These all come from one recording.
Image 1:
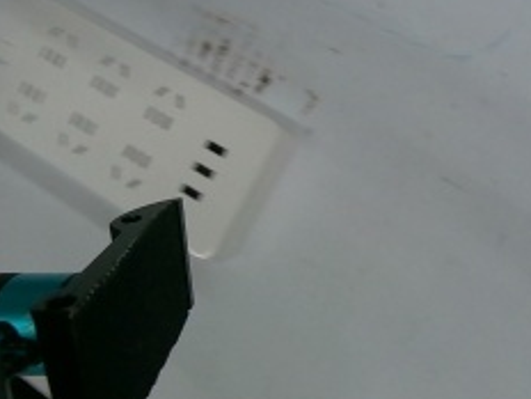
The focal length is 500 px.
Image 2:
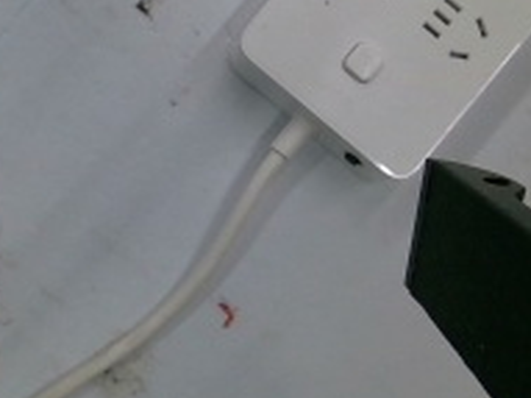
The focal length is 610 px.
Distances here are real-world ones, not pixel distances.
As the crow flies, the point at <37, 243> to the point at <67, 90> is 0.066 m.
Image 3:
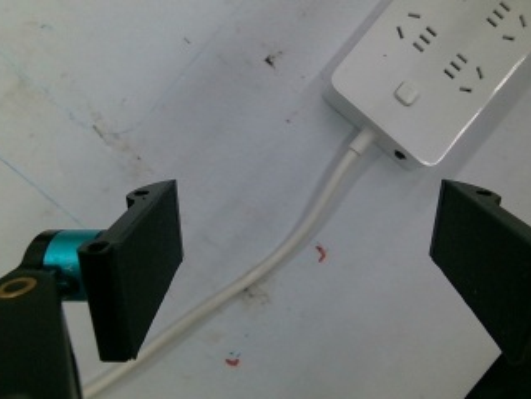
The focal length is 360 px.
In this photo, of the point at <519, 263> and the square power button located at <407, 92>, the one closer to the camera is the point at <519, 263>.
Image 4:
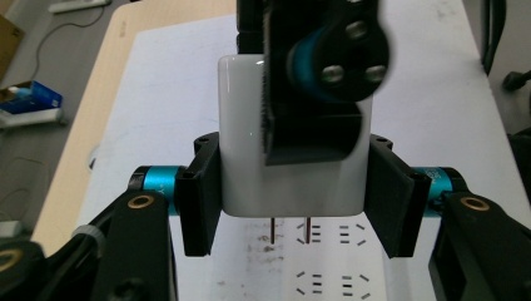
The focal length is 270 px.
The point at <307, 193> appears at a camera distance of 0.091 m.
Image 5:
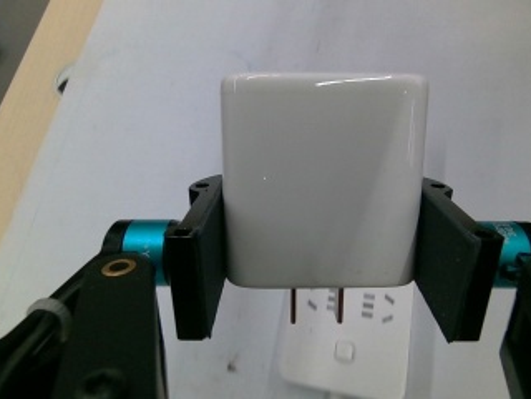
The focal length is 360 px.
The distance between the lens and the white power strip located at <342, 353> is 0.243 m.
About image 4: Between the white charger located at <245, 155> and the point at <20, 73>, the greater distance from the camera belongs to the point at <20, 73>.
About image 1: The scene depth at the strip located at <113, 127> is 0.298 m.
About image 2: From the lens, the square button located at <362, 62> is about 0.238 m away.
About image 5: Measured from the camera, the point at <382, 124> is 0.084 m away.
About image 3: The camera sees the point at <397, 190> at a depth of 0.243 m.
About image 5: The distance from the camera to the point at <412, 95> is 0.082 m.
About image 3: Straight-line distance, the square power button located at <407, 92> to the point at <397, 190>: 0.065 m.
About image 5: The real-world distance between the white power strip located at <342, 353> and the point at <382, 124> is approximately 0.202 m.
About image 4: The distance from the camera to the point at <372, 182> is 0.091 m.
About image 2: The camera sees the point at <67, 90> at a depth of 0.244 m.
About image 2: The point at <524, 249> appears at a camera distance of 0.091 m.
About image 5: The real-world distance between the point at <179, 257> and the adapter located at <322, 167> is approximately 0.039 m.
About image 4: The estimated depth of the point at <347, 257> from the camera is 0.235 m.
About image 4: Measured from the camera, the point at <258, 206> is 0.092 m away.
